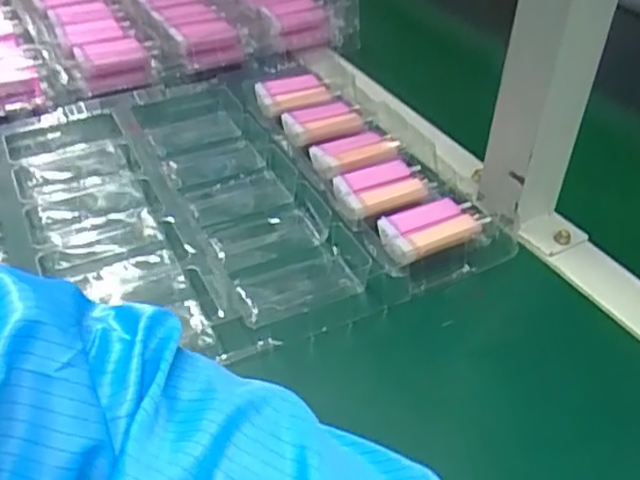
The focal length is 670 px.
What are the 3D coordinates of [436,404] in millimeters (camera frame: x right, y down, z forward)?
(65, 91, 370)

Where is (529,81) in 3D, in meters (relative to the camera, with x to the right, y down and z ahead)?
(0.129, -0.098, 0.412)

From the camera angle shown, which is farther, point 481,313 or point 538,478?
point 481,313

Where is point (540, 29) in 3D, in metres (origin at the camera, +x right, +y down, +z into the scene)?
(0.132, -0.126, 0.399)

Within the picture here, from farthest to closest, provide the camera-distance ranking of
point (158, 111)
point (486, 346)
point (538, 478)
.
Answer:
1. point (158, 111)
2. point (486, 346)
3. point (538, 478)

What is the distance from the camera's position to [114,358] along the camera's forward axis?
26.6 cm

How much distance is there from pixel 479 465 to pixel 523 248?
0.162 m

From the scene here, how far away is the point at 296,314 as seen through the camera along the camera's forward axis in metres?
0.404

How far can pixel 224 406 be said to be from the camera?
9.89 inches

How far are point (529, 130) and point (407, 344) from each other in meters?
0.156

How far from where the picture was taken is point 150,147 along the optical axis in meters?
0.551

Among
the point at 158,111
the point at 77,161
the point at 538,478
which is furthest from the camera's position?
the point at 158,111

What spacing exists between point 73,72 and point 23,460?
46.0cm

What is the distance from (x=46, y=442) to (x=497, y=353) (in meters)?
0.255

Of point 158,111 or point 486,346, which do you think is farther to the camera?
point 158,111

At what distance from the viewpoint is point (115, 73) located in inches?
24.35

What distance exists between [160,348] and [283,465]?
0.229ft

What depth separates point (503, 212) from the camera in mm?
464

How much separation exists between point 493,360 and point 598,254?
0.439 feet

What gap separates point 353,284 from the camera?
419mm

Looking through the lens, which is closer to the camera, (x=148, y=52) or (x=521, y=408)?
(x=521, y=408)

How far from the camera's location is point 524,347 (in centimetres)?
39.2

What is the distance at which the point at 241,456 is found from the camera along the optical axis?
0.244 m
